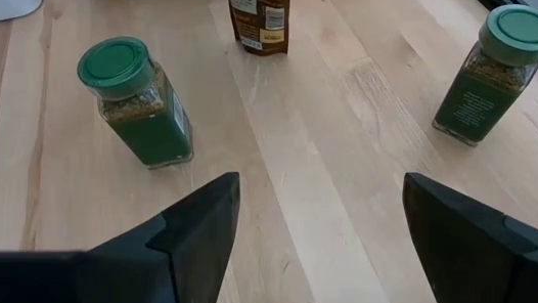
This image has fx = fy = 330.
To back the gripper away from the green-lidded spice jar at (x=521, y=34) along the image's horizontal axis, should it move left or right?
Left.
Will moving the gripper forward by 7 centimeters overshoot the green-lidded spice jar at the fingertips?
Nope.
